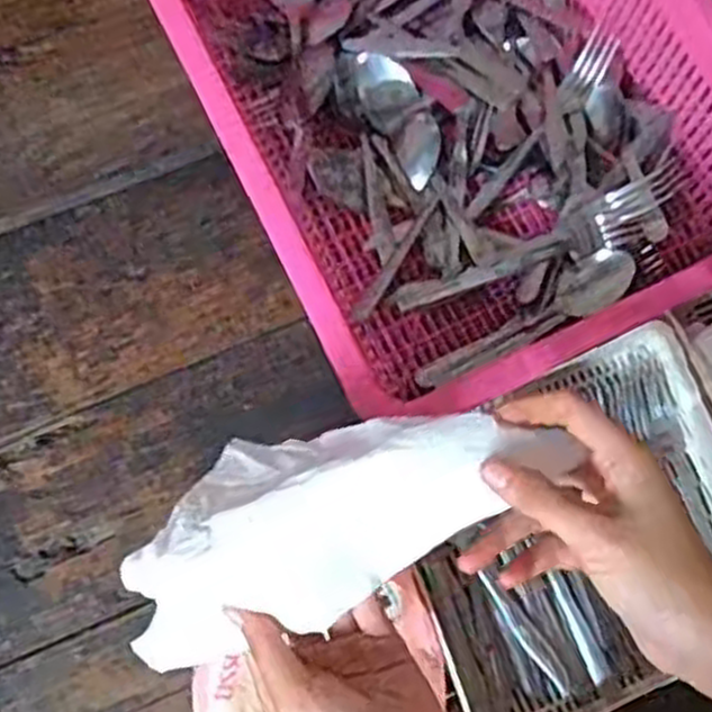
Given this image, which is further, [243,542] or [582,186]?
[582,186]

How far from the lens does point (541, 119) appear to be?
623 mm

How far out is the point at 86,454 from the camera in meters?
0.62

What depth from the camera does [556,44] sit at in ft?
2.10

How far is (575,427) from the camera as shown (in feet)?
1.19

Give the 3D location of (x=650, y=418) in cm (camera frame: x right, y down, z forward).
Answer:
(20.1, 4.3, 59.1)

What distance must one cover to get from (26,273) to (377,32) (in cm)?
29.8

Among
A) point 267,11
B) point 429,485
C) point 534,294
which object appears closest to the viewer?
point 429,485

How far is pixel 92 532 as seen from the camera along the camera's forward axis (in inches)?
24.00

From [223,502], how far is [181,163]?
0.34 meters

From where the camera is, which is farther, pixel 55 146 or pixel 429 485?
pixel 55 146

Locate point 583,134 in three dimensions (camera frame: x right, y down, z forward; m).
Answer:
(0.160, -0.155, 0.623)

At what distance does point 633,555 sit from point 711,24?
0.38 meters

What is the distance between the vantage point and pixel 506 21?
2.130 feet

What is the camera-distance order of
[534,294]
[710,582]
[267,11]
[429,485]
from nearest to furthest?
[710,582]
[429,485]
[534,294]
[267,11]

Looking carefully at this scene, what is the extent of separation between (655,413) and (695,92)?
0.21 m

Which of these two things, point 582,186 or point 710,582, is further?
point 582,186

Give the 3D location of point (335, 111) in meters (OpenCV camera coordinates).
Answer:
(-0.012, -0.169, 0.639)

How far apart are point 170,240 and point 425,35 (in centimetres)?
23.1

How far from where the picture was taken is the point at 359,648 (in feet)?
1.25

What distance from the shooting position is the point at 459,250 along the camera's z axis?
61.0 cm

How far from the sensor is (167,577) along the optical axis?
14.85 inches

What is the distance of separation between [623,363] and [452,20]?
0.895 feet
